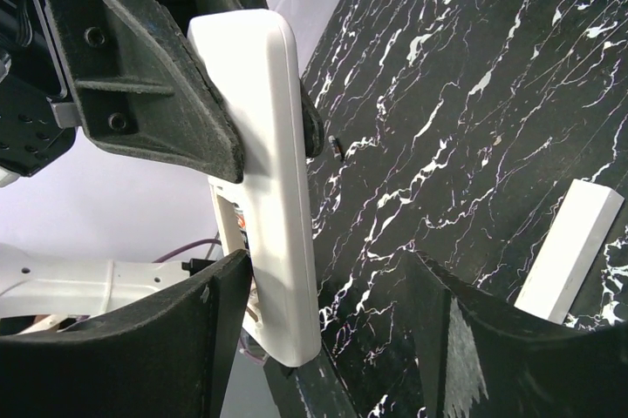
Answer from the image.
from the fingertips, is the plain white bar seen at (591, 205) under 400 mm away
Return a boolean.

True

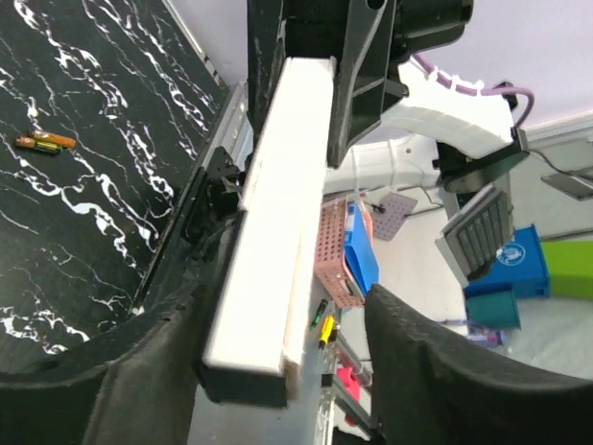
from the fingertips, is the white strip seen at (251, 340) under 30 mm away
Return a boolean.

False

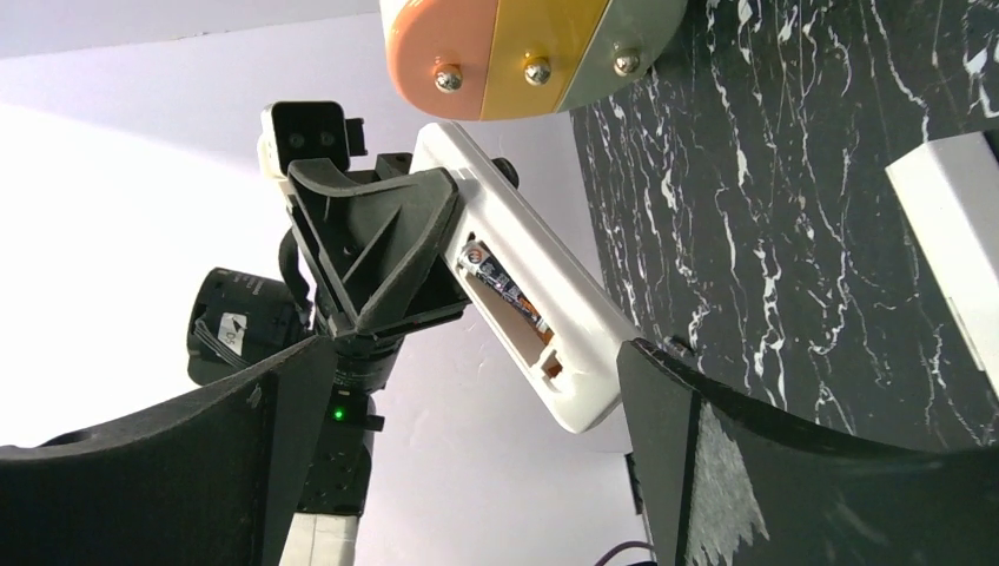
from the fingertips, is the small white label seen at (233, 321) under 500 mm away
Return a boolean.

True

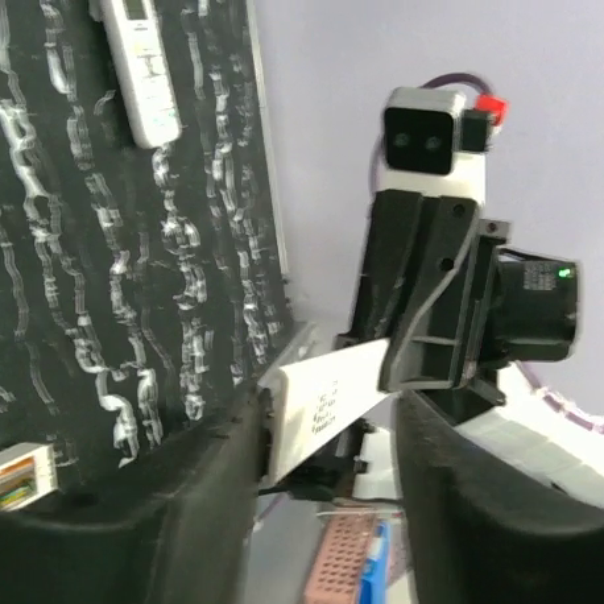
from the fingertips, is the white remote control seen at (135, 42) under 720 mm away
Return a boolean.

True

